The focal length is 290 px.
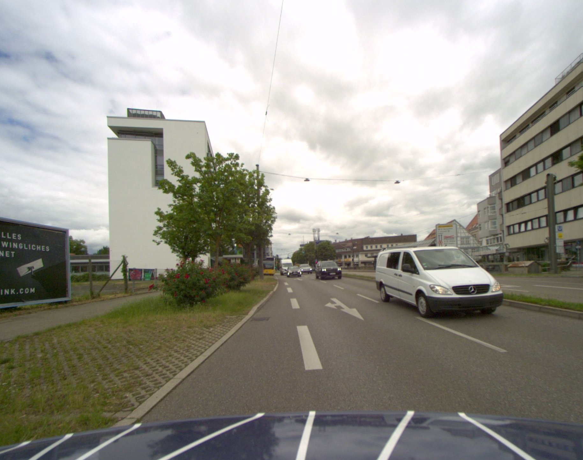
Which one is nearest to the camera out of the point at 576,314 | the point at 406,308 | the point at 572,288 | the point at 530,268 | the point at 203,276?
the point at 576,314

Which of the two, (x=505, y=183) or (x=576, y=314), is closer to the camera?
(x=576, y=314)

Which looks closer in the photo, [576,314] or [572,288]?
[576,314]

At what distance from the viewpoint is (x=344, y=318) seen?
831cm

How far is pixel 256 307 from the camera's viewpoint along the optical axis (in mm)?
10428

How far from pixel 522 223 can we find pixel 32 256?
183 feet

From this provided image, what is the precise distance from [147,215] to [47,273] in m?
36.2

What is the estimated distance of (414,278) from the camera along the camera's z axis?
25.5 ft

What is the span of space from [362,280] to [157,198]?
35.3 meters

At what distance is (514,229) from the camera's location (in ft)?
151

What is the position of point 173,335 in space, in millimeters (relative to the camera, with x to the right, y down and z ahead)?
(-2820, 2551, 6948)

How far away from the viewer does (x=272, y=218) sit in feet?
79.4

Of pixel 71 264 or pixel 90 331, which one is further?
pixel 71 264

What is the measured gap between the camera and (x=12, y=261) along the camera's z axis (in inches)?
395

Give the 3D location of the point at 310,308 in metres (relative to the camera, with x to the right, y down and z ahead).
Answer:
(0.72, 2.94, 10.51)

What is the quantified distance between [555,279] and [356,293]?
599 inches

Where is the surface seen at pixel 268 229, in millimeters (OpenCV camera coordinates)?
(-1838, 86, 25337)

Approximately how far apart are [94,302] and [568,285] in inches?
961

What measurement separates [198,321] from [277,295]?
24.7 ft

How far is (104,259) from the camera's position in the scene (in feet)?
190

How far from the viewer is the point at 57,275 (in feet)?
38.0

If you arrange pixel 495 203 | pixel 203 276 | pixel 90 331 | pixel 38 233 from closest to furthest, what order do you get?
1. pixel 90 331
2. pixel 203 276
3. pixel 38 233
4. pixel 495 203

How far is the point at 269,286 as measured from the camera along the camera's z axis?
20.8m
